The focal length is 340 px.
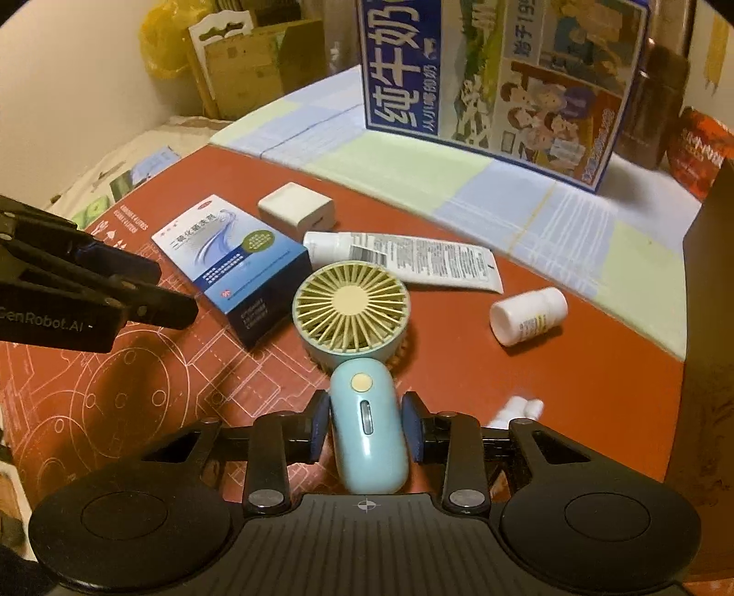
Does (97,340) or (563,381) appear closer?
(97,340)

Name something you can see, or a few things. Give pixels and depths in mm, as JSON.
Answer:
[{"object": "small blue hand fan", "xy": [368, 427], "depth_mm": 121}]

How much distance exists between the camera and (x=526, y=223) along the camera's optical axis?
0.856 feet

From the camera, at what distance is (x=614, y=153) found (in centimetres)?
34.6

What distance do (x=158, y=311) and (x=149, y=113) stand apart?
168.5cm

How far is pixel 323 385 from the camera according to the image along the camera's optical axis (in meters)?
0.19

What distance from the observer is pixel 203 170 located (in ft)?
1.16

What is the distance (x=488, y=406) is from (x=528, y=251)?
0.436ft

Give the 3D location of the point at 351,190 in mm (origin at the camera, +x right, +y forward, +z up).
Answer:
(-12, 299, 116)

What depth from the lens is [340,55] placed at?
139.0cm

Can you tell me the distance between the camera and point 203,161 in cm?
36.8

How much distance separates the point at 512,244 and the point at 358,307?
0.16 m

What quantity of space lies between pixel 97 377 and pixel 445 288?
263 millimetres

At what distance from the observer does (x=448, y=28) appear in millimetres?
227

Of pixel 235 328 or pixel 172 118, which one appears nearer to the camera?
pixel 235 328

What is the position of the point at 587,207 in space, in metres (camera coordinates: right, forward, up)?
(0.219, 0.275, 0.108)

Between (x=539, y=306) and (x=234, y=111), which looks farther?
(x=234, y=111)

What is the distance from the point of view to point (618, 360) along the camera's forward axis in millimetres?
186
